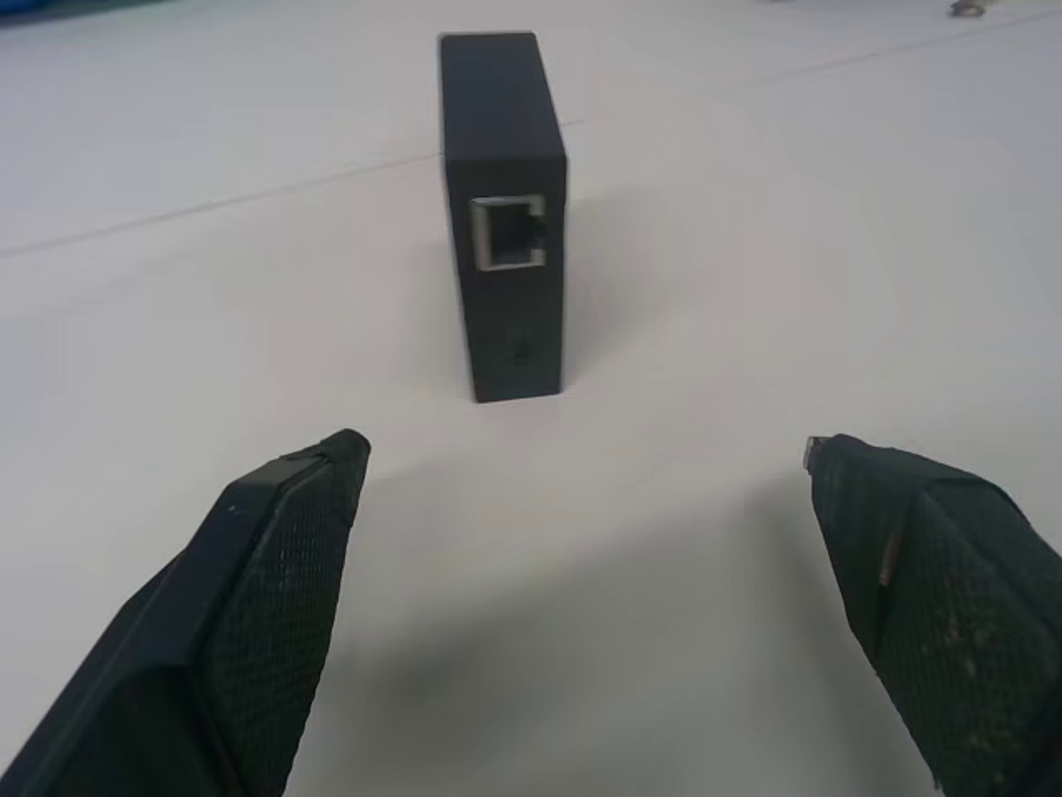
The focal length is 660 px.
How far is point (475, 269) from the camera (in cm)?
11.5
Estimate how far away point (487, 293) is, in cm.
11.8
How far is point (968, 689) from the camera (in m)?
0.063
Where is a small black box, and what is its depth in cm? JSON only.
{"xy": [503, 148], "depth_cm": 10.4}
